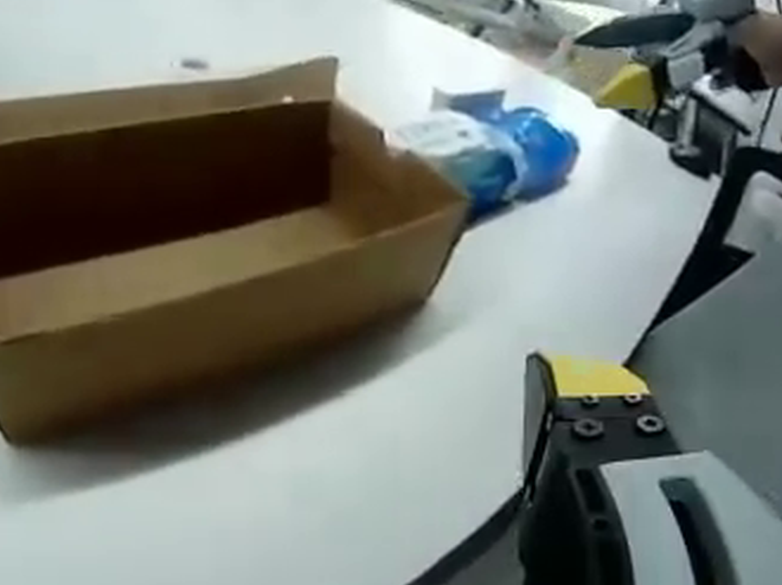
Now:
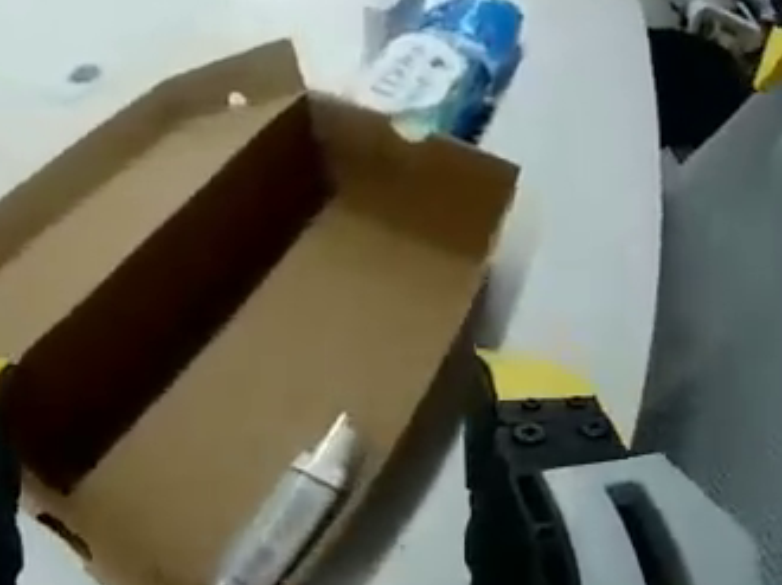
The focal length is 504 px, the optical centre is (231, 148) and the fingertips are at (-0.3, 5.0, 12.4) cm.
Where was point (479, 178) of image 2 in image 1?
[429, 192]
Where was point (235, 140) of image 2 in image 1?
[249, 106]
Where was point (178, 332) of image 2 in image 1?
[142, 222]
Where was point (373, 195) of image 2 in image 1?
[350, 204]
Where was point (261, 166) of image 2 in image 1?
[259, 137]
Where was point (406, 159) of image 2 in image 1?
[386, 174]
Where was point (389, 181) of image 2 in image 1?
[370, 193]
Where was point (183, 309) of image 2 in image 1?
[154, 203]
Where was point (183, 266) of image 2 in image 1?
[169, 166]
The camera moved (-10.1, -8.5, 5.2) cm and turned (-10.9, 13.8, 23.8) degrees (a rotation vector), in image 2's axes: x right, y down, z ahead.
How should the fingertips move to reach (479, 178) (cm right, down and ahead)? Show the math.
In image 1: (429, 192)
Lens distortion: large, but it has little effect on this depth
Corrected for the turn = (429, 192) rotated by (10.9, -13.8, -23.8) degrees = (285, 43)
Parallax in x = 285 − 479 = -194 px
Pixels from centre = 285 − 231 = 54 px
Depth = (focal length × move right − pixels from centre × move ahead) ÷ parallax = (504 × (-10.1) − 54 × 5.2) ÷ (-194) = (-5090.4 − 280.8) ÷ (-194) = -5371.2 ÷ (-194) = 27.7 cm
Right of the camera ≈ 15.0 cm
Down from the camera ≈ 1.8 cm
Offset = (right, down, depth) − fingertips = (15.0, 1.8, 27.7) − (-0.3, 5.0, 12.4) = (15.3, -3.2, 15.3) cm
Between the fingers? no
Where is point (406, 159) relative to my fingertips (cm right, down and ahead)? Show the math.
In image 1: (386, 174)
Lens distortion: small
Corrected for the turn = (386, 174) rotated by (10.9, -13.8, -23.8) degrees = (242, 42)
Parallax in x = 242 − 406 = -164 px
Pixels from centre = 242 − 231 = 11 px
Depth = (focal length × move right − pixels from centre × move ahead) ÷ parallax = (504 × (-10.1) − 11 × 5.2) ÷ (-164) = (-5090.4 − 57.2) ÷ (-164) = -5147.6 ÷ (-164) = 31.4 cm
Right of the camera ≈ 11.4 cm
Down from the camera ≈ 0.7 cm
Offset = (right, down, depth) − fingertips = (11.4, 0.7, 31.4) − (-0.3, 5.0, 12.4) = (11.7, -4.3, 19.0) cm
Between the fingers? no
